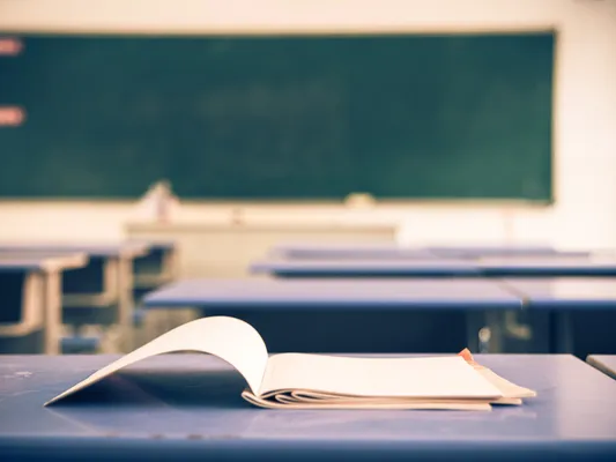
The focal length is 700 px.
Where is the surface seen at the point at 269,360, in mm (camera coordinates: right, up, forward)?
(-48, -164, 878)

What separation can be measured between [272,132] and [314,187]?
566mm

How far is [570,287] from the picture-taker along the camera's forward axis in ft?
5.70

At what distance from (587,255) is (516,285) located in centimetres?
141

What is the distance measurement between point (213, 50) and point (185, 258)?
5.82 feet

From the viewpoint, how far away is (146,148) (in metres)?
5.64

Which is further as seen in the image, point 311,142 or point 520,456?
point 311,142

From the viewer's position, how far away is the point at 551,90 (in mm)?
5503

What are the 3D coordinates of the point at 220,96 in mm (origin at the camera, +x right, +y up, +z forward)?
(-710, 1089, 5624)

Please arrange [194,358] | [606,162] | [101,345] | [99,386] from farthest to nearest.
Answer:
[606,162], [101,345], [194,358], [99,386]

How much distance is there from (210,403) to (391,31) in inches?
204

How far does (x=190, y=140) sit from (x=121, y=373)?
4945 mm

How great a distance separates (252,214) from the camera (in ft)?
18.5

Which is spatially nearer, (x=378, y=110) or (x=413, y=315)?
(x=413, y=315)

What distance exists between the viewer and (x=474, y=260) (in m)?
2.56

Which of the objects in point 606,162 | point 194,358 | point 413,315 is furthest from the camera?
point 606,162

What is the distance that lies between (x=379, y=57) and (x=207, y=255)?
2.12m

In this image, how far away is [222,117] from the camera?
5.63 m

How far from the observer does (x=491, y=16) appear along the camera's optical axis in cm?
551

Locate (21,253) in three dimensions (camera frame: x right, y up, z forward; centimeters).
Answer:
(-128, -10, 309)

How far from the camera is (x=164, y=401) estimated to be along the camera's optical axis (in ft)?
2.34

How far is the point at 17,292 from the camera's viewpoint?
8.14 ft

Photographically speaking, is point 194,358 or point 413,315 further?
point 413,315
